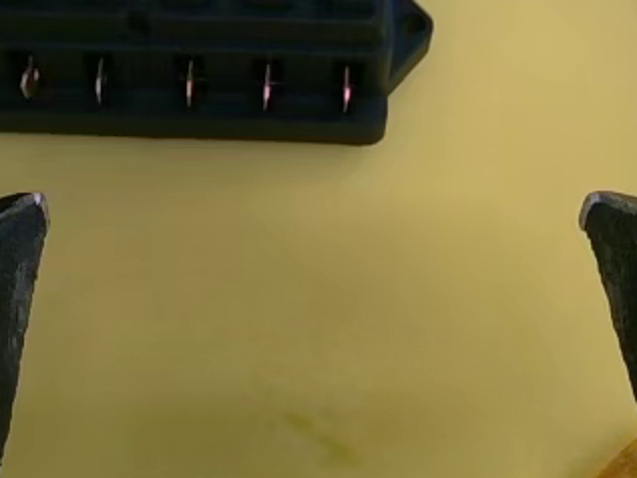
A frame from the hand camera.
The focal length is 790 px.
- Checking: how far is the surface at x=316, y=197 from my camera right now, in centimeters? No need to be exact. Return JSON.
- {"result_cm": 15}
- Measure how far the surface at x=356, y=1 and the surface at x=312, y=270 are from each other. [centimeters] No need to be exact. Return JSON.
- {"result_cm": 5}
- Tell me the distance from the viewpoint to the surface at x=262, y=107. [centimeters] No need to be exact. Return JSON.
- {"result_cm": 15}
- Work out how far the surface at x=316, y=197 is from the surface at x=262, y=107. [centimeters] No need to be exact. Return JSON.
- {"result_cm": 2}
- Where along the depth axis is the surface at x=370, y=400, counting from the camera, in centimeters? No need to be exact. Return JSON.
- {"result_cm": 14}
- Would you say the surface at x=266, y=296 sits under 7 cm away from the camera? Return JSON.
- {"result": false}
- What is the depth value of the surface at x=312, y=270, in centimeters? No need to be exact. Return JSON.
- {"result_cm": 15}
